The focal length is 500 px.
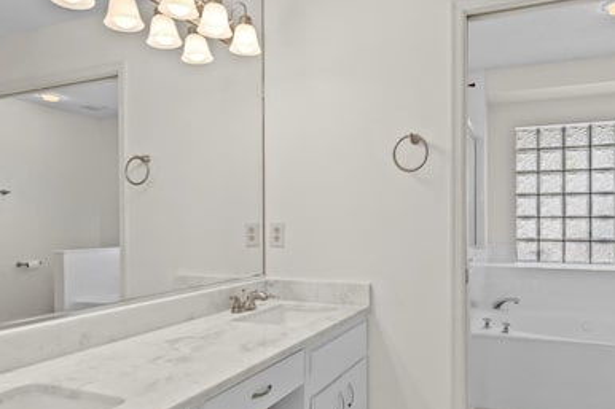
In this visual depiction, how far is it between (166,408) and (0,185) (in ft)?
2.57

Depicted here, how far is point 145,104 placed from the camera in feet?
6.02

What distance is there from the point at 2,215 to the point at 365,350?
1.44m

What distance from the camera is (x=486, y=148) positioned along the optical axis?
4259 millimetres

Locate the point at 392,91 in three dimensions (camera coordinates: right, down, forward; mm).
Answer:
(369, -480, 2147)

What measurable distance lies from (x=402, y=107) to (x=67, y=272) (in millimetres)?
1421

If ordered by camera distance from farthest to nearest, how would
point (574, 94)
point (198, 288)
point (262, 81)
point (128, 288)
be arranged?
point (574, 94), point (262, 81), point (198, 288), point (128, 288)

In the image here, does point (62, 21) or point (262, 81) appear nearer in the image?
point (62, 21)

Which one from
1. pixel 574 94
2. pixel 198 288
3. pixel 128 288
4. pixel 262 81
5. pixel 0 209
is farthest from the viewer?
pixel 574 94

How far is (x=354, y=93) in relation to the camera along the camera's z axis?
2220mm

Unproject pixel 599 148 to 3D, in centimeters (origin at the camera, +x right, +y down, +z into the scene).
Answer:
(244, -46, 406)

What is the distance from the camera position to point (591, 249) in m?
4.08

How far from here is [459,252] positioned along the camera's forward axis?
200 cm

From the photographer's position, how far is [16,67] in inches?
55.1

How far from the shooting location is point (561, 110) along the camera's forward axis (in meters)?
4.15

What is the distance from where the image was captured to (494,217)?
4292 mm

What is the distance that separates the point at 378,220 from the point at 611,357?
1.62 m

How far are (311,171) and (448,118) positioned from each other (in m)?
0.65

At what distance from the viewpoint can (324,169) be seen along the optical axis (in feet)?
7.47

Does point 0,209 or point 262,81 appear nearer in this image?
point 0,209

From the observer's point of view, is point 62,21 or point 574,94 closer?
point 62,21

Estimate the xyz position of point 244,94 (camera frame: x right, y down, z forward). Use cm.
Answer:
(-29, -51, 237)

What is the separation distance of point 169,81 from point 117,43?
0.97 feet
